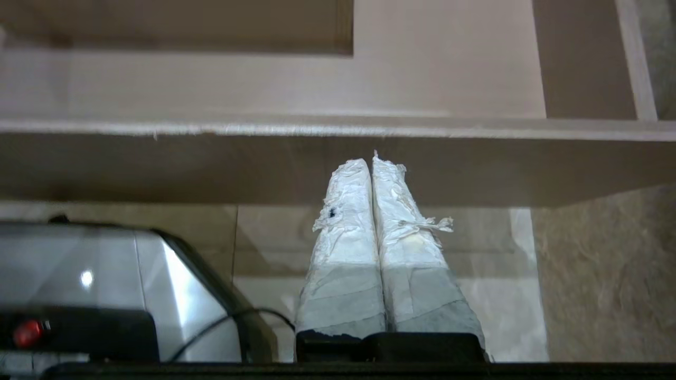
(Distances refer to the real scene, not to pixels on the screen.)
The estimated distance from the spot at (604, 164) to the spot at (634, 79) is 5 inches.
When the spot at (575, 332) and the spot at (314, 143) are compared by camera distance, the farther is the spot at (575, 332).
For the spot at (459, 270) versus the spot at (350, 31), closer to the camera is the spot at (350, 31).
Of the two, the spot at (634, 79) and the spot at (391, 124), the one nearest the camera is the spot at (391, 124).
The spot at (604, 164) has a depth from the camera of 10 inches.
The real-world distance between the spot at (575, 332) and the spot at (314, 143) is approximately 23 inches.
